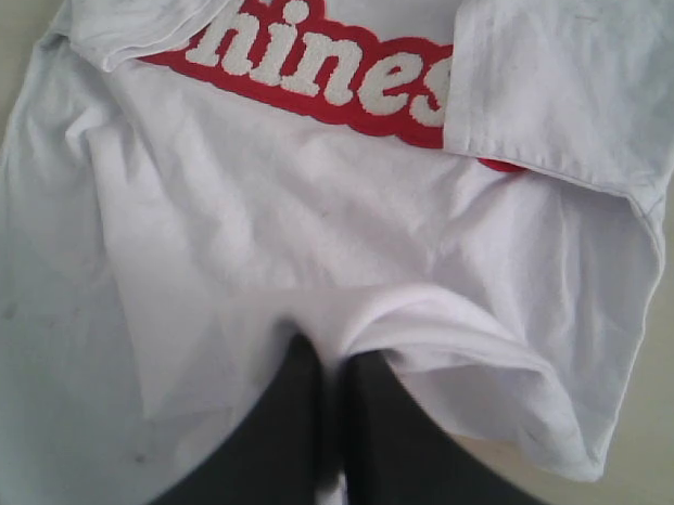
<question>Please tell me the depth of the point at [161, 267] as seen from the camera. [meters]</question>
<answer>The point at [161, 267] sits about 0.327 meters away.</answer>
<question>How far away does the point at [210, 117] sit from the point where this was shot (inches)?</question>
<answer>13.5 inches from the camera.</answer>
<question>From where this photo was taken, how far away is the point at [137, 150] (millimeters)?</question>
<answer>346 millimeters or so.</answer>
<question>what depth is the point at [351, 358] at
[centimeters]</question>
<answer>Approximately 10.4 centimeters.</answer>
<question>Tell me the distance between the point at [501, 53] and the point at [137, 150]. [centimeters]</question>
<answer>Around 23.0 centimeters.</answer>
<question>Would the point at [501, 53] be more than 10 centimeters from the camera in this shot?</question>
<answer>yes</answer>
